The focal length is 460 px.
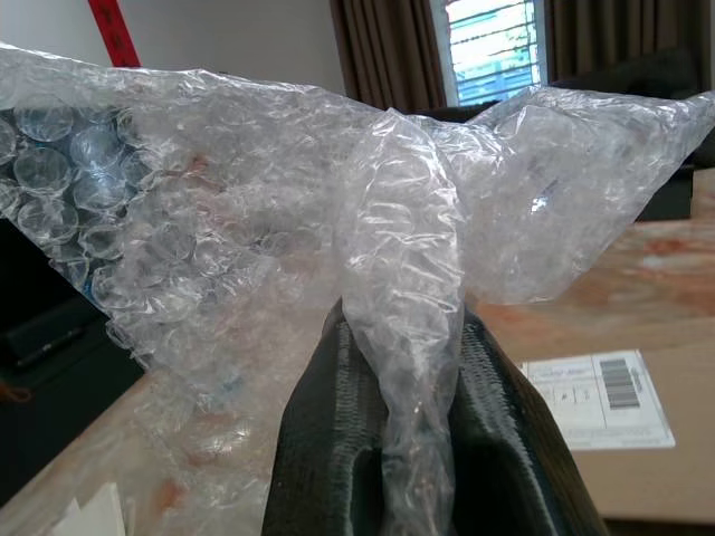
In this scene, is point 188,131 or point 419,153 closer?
point 419,153

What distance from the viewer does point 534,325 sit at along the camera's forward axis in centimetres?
44.8

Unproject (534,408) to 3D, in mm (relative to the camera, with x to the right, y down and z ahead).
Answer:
(24, 19, 62)

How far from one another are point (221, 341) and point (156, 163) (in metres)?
0.050

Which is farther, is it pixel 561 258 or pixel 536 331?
pixel 536 331

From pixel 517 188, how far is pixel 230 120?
0.228ft

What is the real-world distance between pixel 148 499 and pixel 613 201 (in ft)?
1.195

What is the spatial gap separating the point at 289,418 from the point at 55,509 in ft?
1.336

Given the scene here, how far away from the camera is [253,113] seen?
110 mm

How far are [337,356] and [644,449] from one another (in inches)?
9.55

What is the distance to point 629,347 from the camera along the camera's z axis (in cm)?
33.2

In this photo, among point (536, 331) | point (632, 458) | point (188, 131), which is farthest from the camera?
point (536, 331)

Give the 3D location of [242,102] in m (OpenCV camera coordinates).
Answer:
(-0.028, -0.040, 0.109)

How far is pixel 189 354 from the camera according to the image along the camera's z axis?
12.3 cm

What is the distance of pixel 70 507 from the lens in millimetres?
348

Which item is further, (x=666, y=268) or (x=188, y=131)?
(x=666, y=268)

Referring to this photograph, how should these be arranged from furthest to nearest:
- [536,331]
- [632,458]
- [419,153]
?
[536,331] > [632,458] > [419,153]

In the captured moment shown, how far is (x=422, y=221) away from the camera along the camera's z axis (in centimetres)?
7.2

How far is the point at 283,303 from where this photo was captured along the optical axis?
0.120m

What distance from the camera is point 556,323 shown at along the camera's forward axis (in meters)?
0.442

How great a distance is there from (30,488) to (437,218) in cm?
47.9

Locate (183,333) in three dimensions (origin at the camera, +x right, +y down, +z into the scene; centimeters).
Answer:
(-4.9, 1.8, 12.5)

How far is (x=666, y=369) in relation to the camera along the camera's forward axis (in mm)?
295
